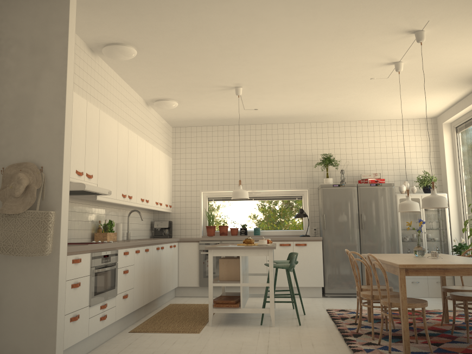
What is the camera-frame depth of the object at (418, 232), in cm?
496.5
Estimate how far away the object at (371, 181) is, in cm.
785.5
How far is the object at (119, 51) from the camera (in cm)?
492.9
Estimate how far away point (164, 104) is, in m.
6.915
